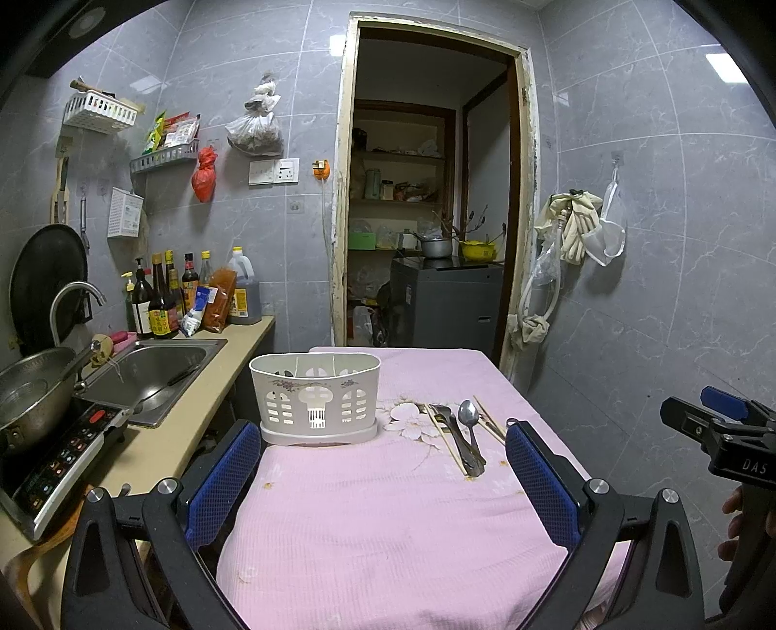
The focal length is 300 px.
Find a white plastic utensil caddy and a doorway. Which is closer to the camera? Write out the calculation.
White plastic utensil caddy: at (314, 399), depth ≈ 39.0 cm
Doorway: at (408, 176), depth ≈ 207.0 cm
Comparison: 39.0 < 207.0
Closer to the camera: white plastic utensil caddy
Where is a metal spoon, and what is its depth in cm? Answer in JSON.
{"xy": [467, 412], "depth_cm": 49.1}
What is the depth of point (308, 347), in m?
1.050
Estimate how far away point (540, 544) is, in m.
0.246
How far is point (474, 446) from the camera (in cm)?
42.6
